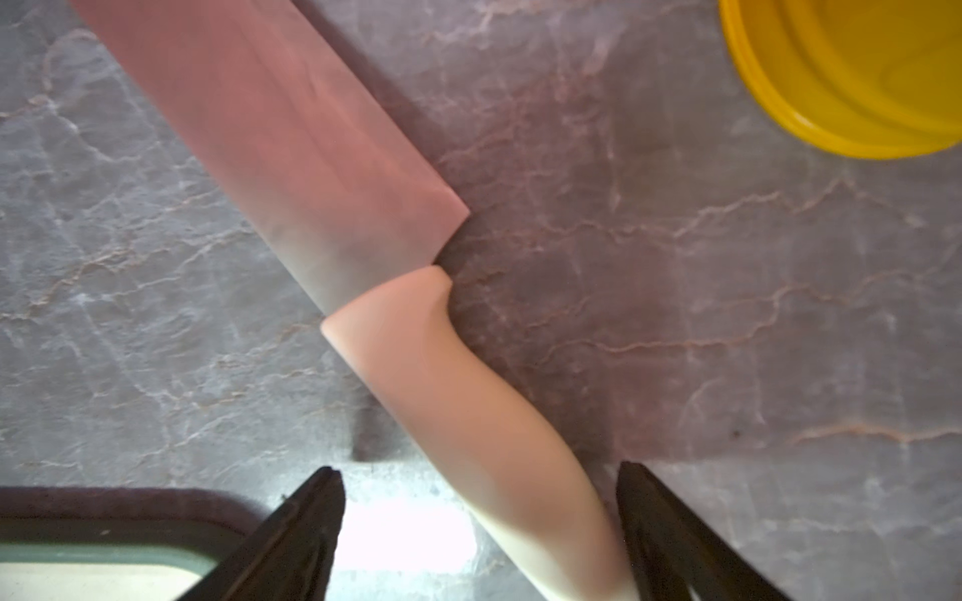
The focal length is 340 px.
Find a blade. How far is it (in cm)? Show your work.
Location: (338, 193)
Endpoints: (206, 168), (340, 59)
Span in pixels = sqrt((340 - 206)^2 + (168 - 59)^2) = 173 px
Physical span: about 4.9 cm
Distance = focal length * physical span / span in pixels = 340 * 4.9 / 173 = 9.6 cm
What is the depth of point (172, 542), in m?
0.10
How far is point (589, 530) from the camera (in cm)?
8.3
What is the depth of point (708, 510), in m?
0.10
